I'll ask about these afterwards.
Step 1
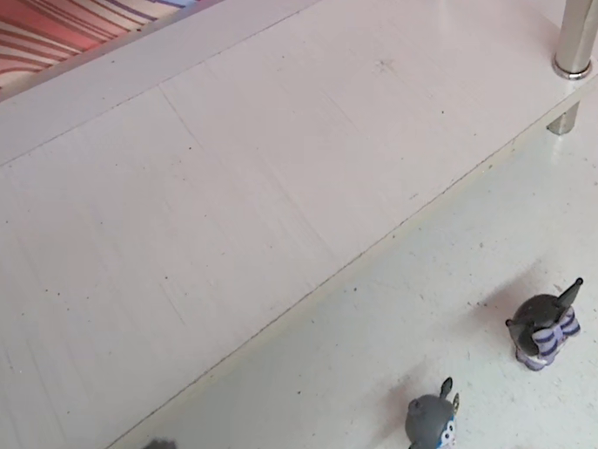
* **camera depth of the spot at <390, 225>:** 36 cm
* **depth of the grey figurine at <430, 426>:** 33 cm
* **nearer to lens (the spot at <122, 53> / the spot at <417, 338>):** the spot at <417, 338>
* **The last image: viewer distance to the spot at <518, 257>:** 40 cm
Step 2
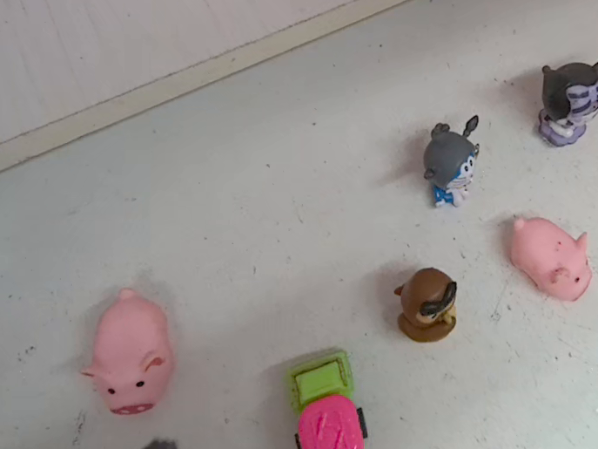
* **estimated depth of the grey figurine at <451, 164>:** 30 cm
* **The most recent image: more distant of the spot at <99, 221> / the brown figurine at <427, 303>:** the spot at <99, 221>
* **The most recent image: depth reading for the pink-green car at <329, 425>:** 26 cm
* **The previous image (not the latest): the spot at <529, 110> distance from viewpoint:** 38 cm
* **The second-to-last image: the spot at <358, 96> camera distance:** 42 cm
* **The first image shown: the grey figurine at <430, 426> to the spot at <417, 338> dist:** 7 cm
